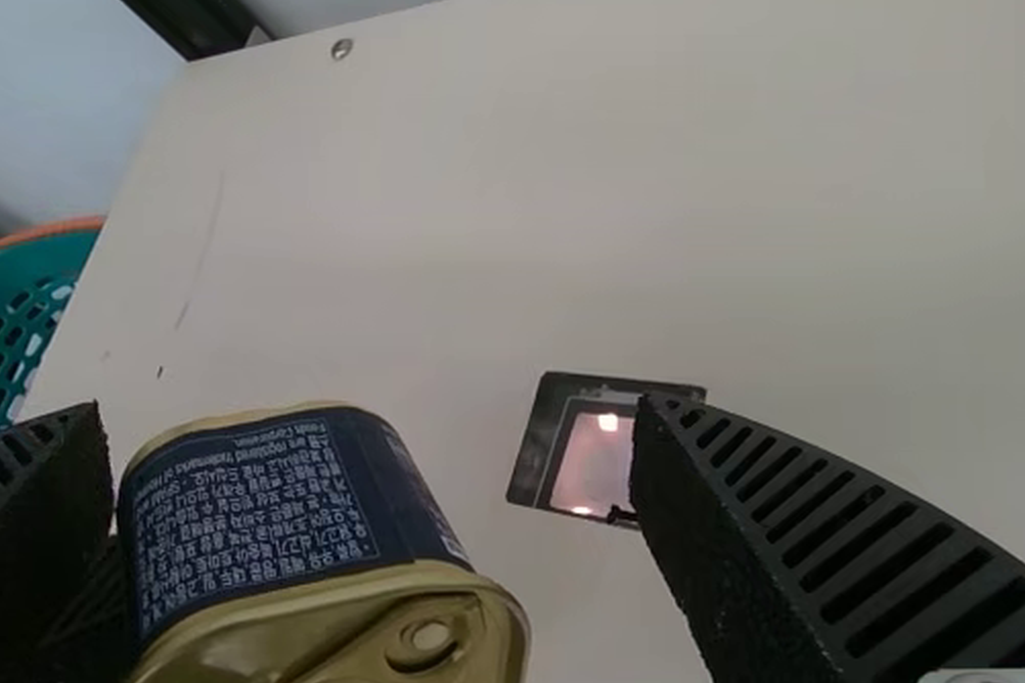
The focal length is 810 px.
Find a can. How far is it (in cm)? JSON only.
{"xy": [324, 628], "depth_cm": 10.3}
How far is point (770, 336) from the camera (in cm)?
25.8
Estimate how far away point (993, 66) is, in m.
0.248
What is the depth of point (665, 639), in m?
0.243
